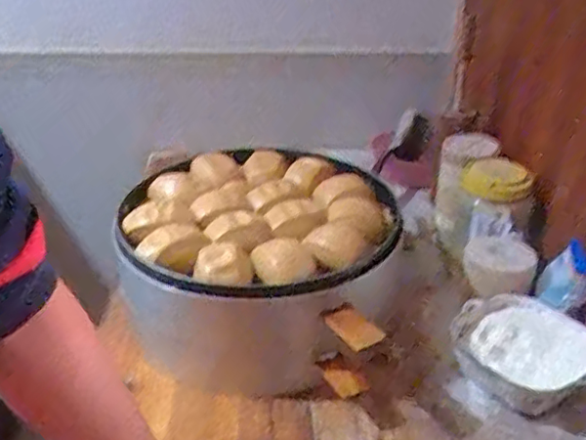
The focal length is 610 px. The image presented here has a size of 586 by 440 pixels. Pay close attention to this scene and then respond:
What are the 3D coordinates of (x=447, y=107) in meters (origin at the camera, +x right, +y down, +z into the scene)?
(0.347, -0.253, 1.360)

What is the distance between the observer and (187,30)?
135.5cm

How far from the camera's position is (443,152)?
4.290ft

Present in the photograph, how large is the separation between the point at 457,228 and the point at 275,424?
56.1 cm

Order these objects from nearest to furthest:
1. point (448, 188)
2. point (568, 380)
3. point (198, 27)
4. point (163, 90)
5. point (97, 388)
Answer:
point (97, 388), point (568, 380), point (448, 188), point (198, 27), point (163, 90)

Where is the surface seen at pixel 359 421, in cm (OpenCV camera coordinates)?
(9.0, 27.1, 81.3)

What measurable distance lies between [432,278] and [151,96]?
83.9cm

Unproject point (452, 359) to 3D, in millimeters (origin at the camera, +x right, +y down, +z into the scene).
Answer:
(239, 208, 907)

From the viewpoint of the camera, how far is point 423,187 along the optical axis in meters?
1.434

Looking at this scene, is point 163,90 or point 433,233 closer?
point 433,233

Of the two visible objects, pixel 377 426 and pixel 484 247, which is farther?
pixel 484 247

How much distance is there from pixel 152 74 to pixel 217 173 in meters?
0.542

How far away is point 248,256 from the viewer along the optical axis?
87.0cm

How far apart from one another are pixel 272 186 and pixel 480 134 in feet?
1.456

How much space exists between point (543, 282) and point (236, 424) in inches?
21.64

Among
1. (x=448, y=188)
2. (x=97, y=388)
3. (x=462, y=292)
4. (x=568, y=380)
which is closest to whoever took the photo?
(x=97, y=388)

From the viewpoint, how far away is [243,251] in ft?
2.868

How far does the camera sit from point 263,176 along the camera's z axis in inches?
44.59

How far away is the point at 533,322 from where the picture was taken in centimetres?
91.5

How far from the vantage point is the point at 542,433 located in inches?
31.86

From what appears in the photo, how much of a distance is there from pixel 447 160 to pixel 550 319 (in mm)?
473

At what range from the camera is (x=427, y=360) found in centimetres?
94.2

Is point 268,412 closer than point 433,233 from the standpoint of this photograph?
Yes
